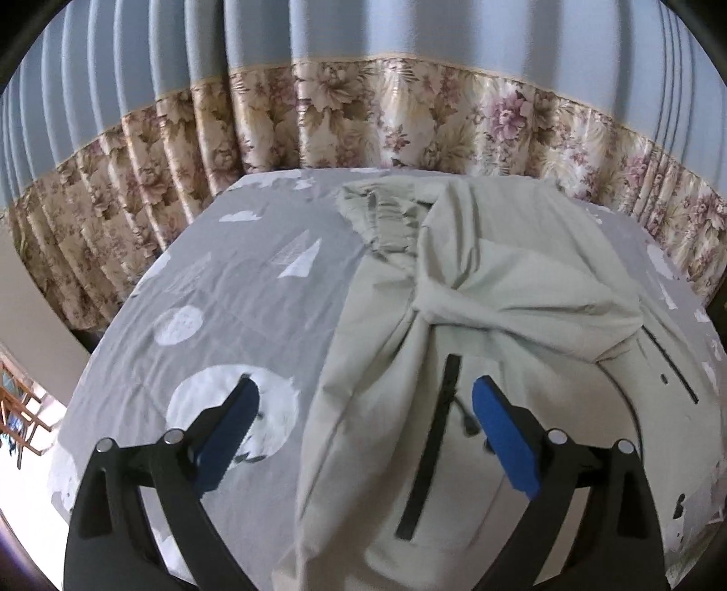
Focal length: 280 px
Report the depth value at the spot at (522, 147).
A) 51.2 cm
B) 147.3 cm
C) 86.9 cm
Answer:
A)
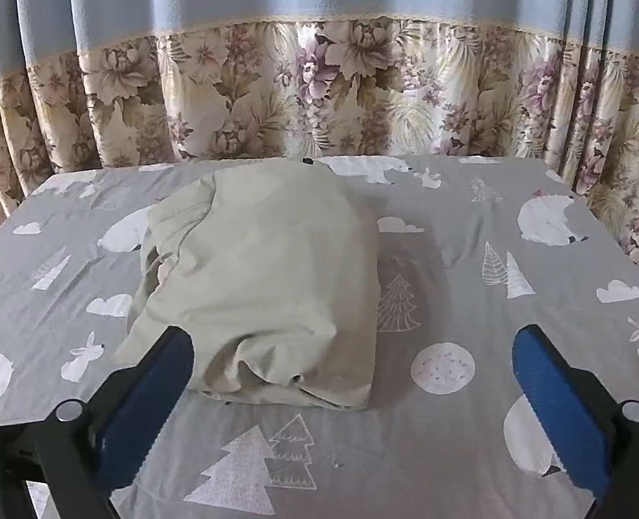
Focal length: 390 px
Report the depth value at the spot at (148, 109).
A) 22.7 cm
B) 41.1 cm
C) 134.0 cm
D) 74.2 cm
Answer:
D)
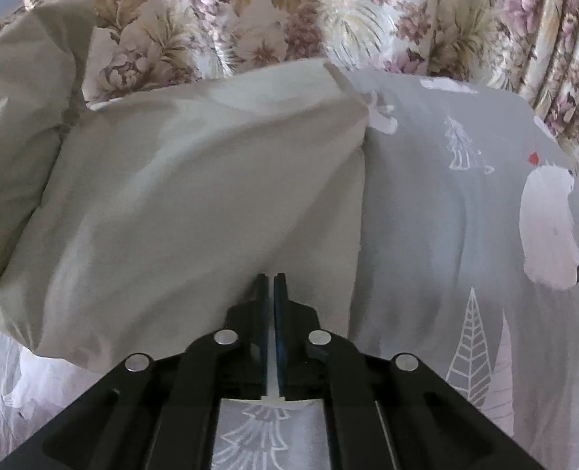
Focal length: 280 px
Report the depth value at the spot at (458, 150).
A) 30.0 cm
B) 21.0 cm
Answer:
B)
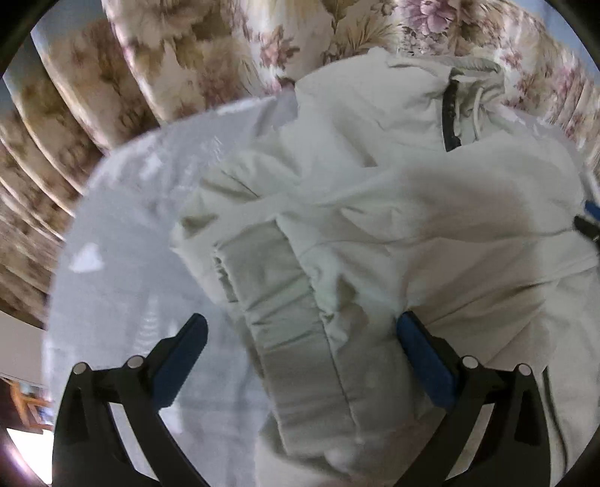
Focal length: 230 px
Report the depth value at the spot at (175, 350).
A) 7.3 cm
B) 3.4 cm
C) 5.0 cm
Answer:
A)
